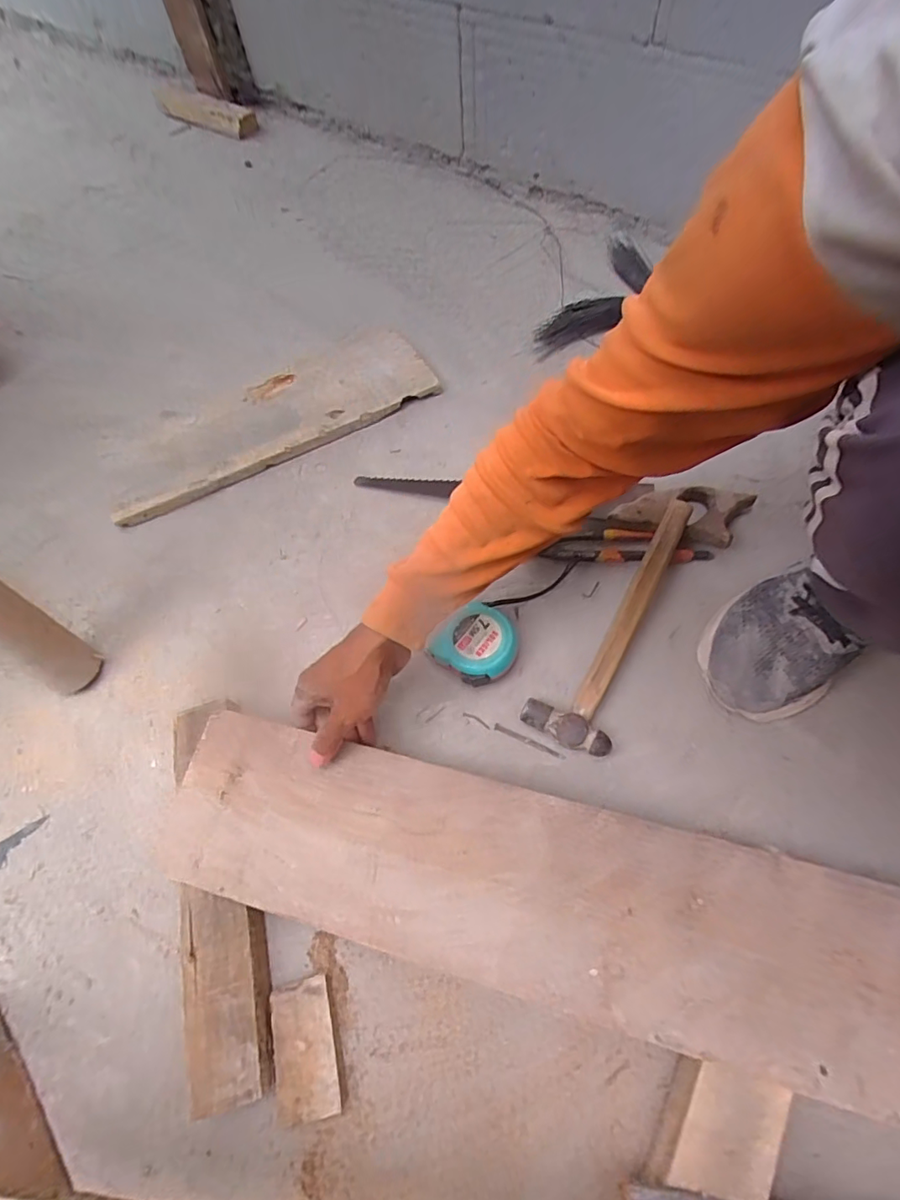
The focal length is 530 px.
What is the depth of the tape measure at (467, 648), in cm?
54.7
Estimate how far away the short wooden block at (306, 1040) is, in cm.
41.4
